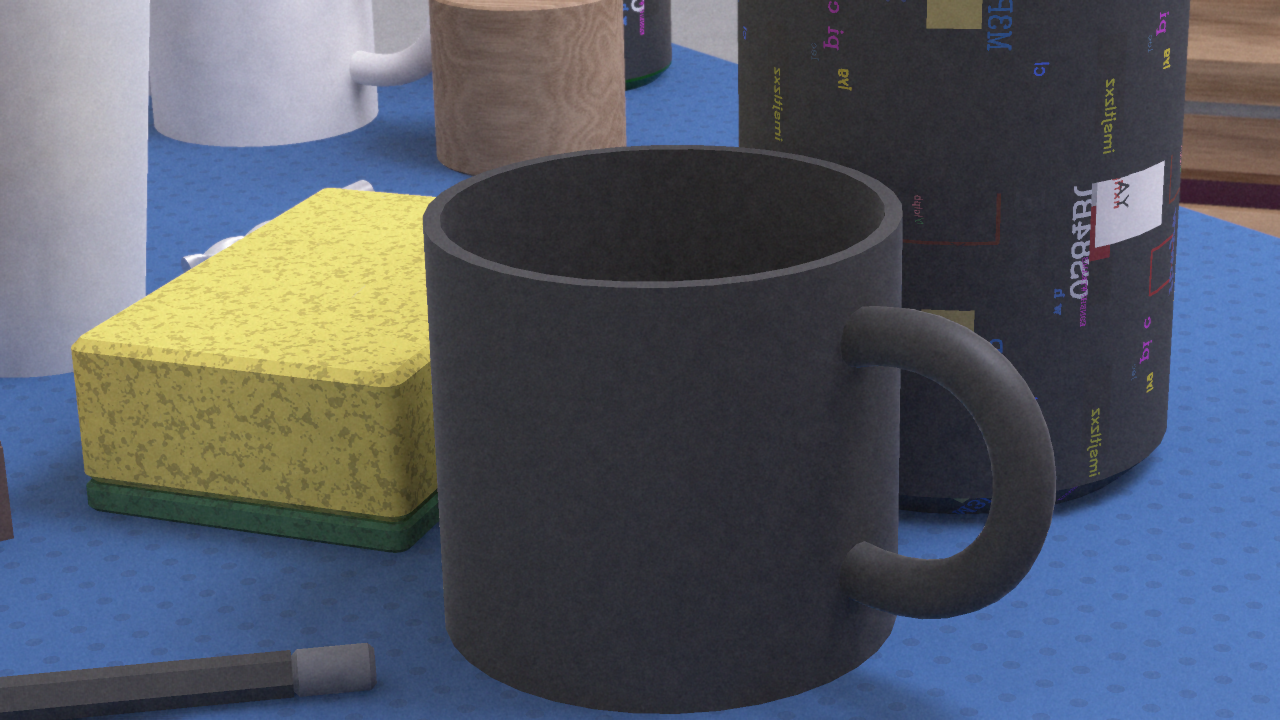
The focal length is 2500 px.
- what depth is the sponge near (275, 383) at
- 0.474 metres
- Less than 0.2 metres from the camera: is that where the point at (833, 664) is?
- no
- Is it the case that the mug near (695, 427) lies farther from the camera than the point at (673, 62)?
- no
- Estimate the camera's range to the point at (115, 371).
- 0.486 metres
- Let me know the depth of the point at (1103, 282).
- 0.474 metres
- For this image, determine the depth of the point at (901, 444).
- 0.481 metres
- The sponge near (275, 383) is how far from the mug near (695, 427)?
- 0.108 metres
